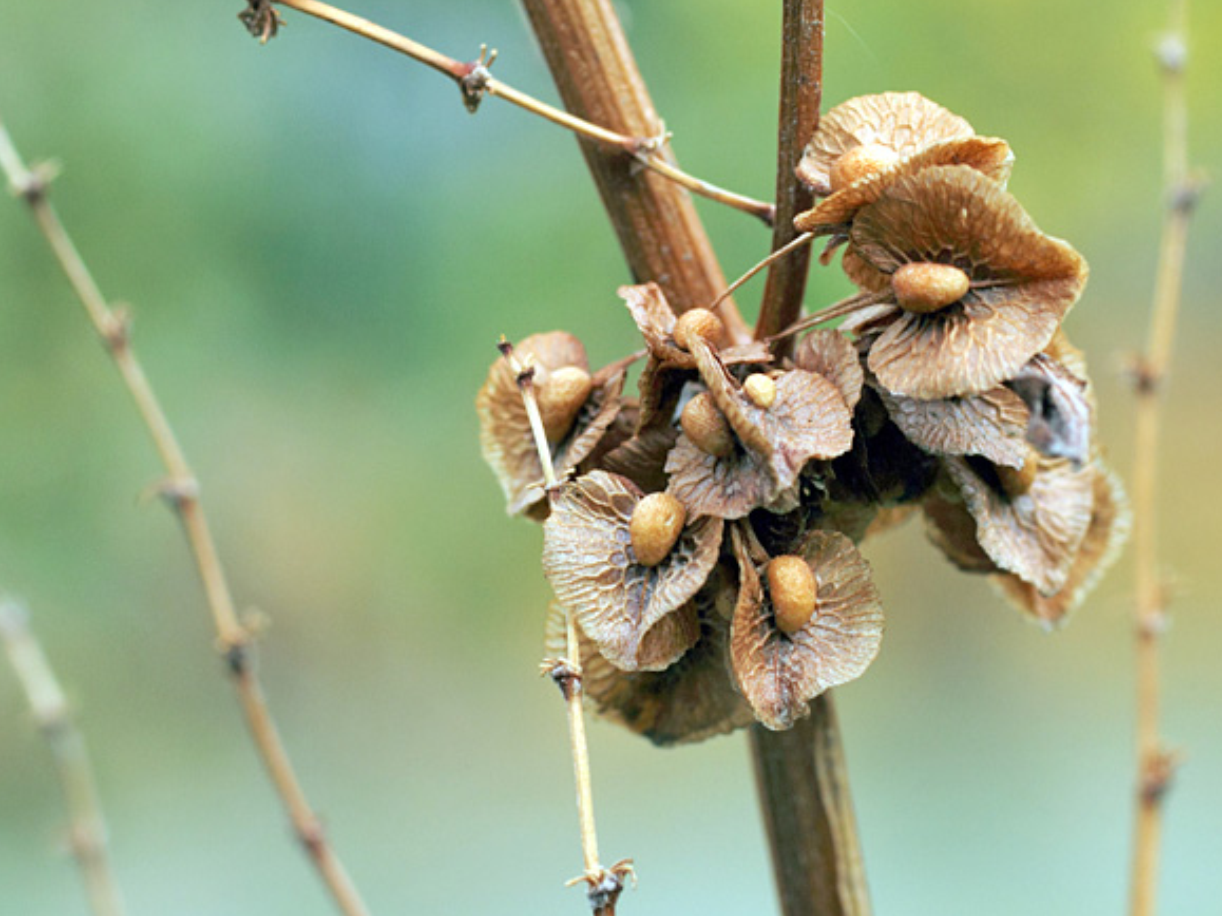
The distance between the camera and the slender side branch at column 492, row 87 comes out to 147 millimetres.
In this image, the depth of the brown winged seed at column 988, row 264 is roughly 144 millimetres.
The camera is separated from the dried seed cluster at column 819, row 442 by 143 millimetres.
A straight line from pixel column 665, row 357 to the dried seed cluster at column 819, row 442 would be 10 millimetres long.
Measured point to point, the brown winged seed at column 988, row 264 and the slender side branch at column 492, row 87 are 29 millimetres apart.
